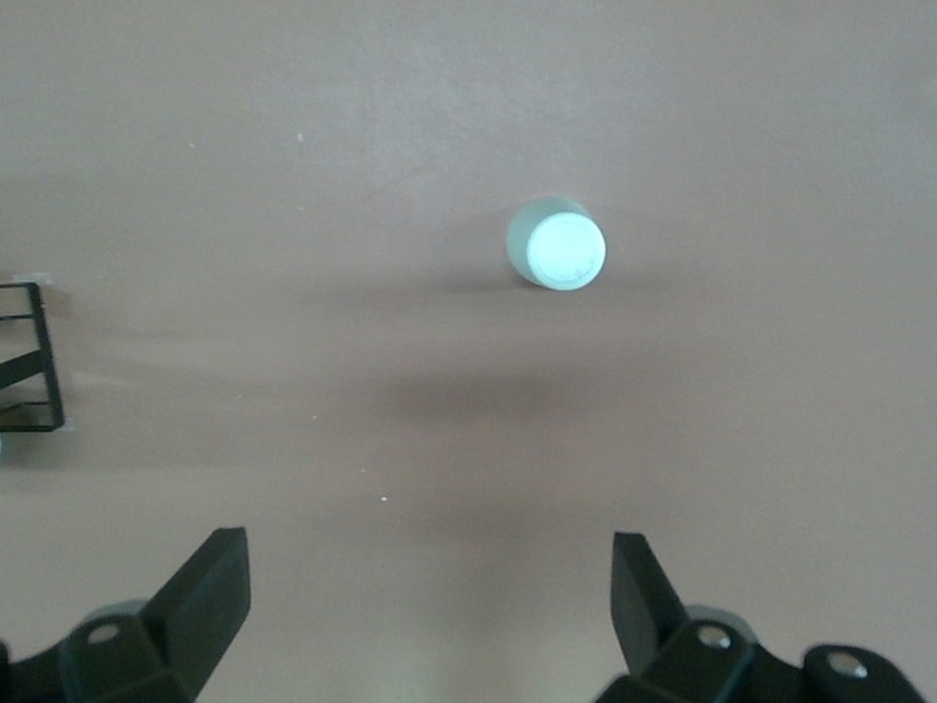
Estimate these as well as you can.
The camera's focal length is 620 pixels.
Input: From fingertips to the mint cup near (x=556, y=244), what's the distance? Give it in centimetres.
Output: 30.4
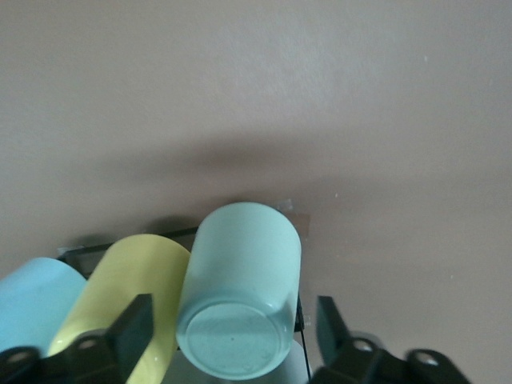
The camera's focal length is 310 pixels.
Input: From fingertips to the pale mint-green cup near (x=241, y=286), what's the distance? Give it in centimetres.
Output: 1.7
